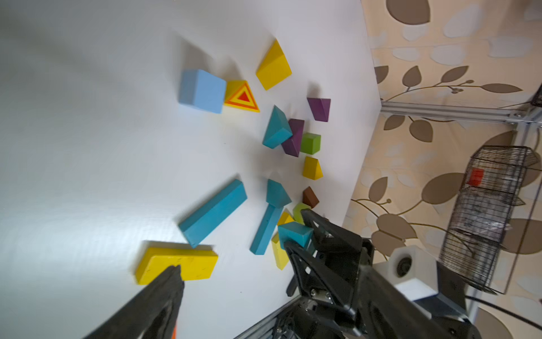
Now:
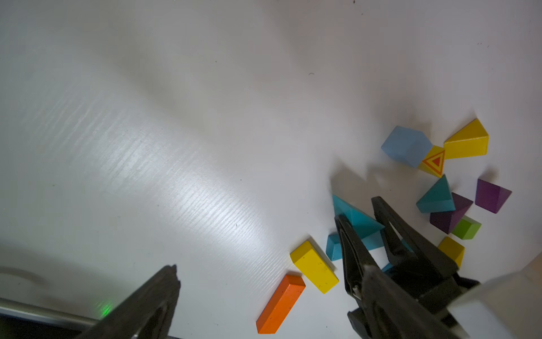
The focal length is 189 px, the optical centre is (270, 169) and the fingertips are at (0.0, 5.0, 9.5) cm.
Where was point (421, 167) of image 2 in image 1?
[231, 108]
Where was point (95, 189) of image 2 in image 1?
out of view
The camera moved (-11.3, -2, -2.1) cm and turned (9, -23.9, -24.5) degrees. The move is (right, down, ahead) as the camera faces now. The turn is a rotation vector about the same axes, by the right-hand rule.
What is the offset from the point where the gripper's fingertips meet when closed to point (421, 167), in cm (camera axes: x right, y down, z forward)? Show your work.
Same point in image 1: (231, 108)
Lens distortion: small
With the camera's turn undone = (231, 108) rotated by (-9, 23.9, 24.5) degrees = (331, 144)
Parallax in x = 331 - 421 = -90 px
Pixels from centre = 331 - 270 = 61 px
Depth = (focal length * move right - pixels from centre * move ahead) / parallax = (189 * (-11.3) - 61 * (-2.1)) / (-90) = (-2135.7 - (-128.1)) / (-90) = -2007.6 / (-90) = 22.3 cm
Right of the camera = (x - centre x) * depth / focal length = (421 - 270) * 22.3 / 189 = 17.8 cm
Down from the camera = (y - centre y) * depth / focal length = (167 - 169) * 22.3 / 189 = -0.2 cm
Offset = (right, down, depth) - fingertips = (17.8, -0.2, 22.3) - (0.0, 5.0, 9.5) = (17.8, -5.2, 12.8) cm
Would closing now pinch that exact spot? no
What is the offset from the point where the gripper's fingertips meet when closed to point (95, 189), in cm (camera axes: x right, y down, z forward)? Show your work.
Same point in image 1: out of view, so can't triangulate
Depth: about 15.0 cm
Right of the camera = (x - centre x) * depth / focal length = (95 - 270) * 15.0 / 189 = -13.9 cm
Down from the camera = (y - centre y) * depth / focal length = (189 - 169) * 15.0 / 189 = 1.6 cm
Offset = (right, down, depth) - fingertips = (-13.9, 1.6, 15.0) - (0.0, 5.0, 9.5) = (-13.9, -3.4, 5.5) cm
Would closing now pinch that exact spot? no
